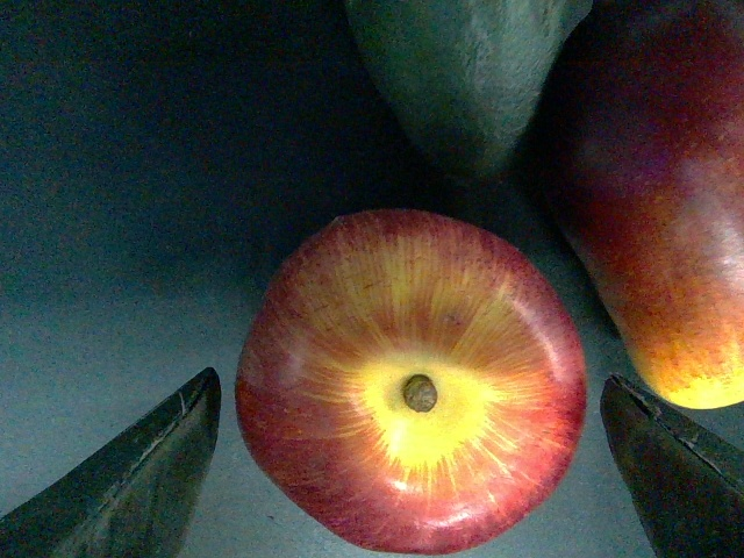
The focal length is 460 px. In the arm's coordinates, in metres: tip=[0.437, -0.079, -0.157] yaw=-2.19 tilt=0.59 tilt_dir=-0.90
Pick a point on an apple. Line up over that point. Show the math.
Apple: pixel (412, 384)
Going straight down, the gripper lands at: (408, 388)
Error right in the image ≈ -0.002 m
Error up in the image ≈ 0.003 m
Image right, in the arm's axes = (cos(yaw), sin(yaw)) = (cos(-2.19), sin(-2.19)) = (-0.580, -0.814)
Image up, in the arm's axes = (-sin(yaw), cos(yaw)) = (0.814, -0.580)
Move = error right × image right + error up × image up = -0.002 × (-0.580, -0.814) + 0.003 × (0.814, -0.580) = (0.004, 0.000) m
Goal = tip + move = (0.437, -0.079) + (0.004, 0.000) = (0.441, -0.079) m
Distance to move = √(0.004² + 0.000²) = 0.004 m
Already lined up (within 0.02 m)? 0.004 < 0.02, so yes
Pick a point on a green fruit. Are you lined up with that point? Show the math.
Green fruit: pixel (465, 70)
Going straight down, the gripper lands at: (408, 388)
Error right in the image ≈ 0.013 m
Error up in the image ≈ 0.070 m
Image right, in the arm's axes = (cos(yaw), sin(yaw)) = (cos(-2.19), sin(-2.19)) = (-0.580, -0.814)
Image up, in the arm's axes = (-sin(yaw), cos(yaw)) = (0.814, -0.580)
Move = error right × image right + error up × image up = 0.013 × (-0.580, -0.814) + 0.070 × (0.814, -0.580) = (0.049, -0.051) m
Goal = tip + move = (0.437, -0.079) + (0.049, -0.051) = (0.486, -0.130) m
Distance to move = √(0.049² + (-0.051)²) = 0.071 m
Lined up (within 0.02 m)? 0.071 ≥ 0.02, so no
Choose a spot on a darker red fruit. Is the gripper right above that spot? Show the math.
Darker red fruit: pixel (651, 209)
Going straight down, the gripper lands at: (408, 388)
Error right in the image ≈ 0.058 m
Error up in the image ≈ 0.041 m
Image right, in the arm's axes = (cos(yaw), sin(yaw)) = (cos(-2.19), sin(-2.19)) = (-0.580, -0.814)
Image up, in the arm's axes = (-sin(yaw), cos(yaw)) = (0.814, -0.580)
Move = error right × image right + error up × image up = 0.058 × (-0.580, -0.814) + 0.041 × (0.814, -0.580) = (0.000, -0.071) m
Goal = tip + move = (0.437, -0.079) + (0.000, -0.071) = (0.437, -0.150) m
Distance to move = √(0.000² + (-0.071)²) = 0.071 m
Lined up (within 0.02 m)? 0.071 ≥ 0.02, so no
